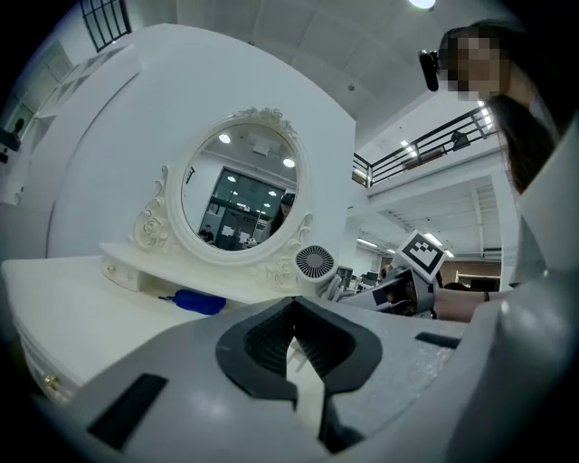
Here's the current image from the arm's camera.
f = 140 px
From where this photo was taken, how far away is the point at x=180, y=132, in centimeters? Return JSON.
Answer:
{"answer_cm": 39.7}
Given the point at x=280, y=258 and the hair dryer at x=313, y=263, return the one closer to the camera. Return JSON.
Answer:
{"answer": "hair dryer at x=313, y=263"}
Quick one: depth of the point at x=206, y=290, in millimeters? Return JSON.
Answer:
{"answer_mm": 310}
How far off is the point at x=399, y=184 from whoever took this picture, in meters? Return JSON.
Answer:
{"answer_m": 2.166}
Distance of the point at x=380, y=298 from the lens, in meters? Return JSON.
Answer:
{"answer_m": 0.143}
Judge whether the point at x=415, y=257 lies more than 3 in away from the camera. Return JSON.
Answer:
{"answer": true}
